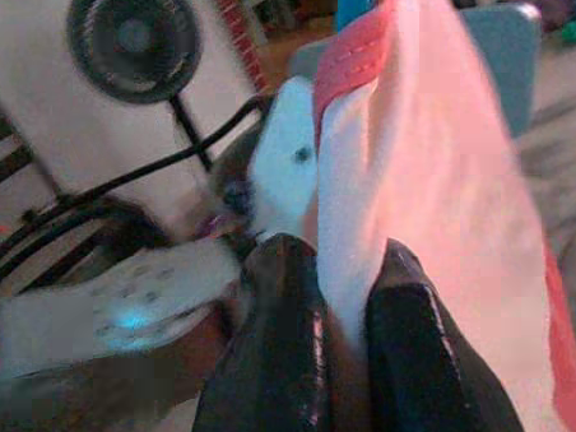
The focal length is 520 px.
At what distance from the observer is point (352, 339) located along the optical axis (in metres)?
0.070

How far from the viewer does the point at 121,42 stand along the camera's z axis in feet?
3.336

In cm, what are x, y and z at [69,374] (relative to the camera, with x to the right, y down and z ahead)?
(-8.0, 5.8, 18.7)

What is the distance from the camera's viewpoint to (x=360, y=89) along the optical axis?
0.087 meters

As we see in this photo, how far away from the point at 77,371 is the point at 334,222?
15.3 cm

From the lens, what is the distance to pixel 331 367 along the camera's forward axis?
0.069m

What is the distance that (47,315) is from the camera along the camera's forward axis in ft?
0.647

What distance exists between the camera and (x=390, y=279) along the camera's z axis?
7.1cm

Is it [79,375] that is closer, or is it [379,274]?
[379,274]

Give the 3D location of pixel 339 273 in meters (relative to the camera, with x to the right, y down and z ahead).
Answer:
(0.007, 0.008, 0.073)

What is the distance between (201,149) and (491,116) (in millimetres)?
989

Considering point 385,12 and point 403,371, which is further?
point 385,12

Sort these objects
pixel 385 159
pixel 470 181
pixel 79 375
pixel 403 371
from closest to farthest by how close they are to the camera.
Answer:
pixel 403 371 < pixel 385 159 < pixel 470 181 < pixel 79 375

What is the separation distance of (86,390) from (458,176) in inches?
6.10

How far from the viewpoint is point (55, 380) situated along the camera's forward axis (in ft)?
0.611

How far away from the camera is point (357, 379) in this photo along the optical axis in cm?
6.8

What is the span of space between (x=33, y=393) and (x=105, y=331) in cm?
3.2

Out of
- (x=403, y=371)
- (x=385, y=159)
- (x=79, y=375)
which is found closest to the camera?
(x=403, y=371)

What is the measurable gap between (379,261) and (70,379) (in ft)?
0.511

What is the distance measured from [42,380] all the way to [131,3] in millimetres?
928

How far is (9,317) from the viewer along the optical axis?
0.640ft

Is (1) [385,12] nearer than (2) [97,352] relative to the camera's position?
Yes

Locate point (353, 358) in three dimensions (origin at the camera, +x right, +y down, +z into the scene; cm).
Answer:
(0.9, 1.9, 6.9)
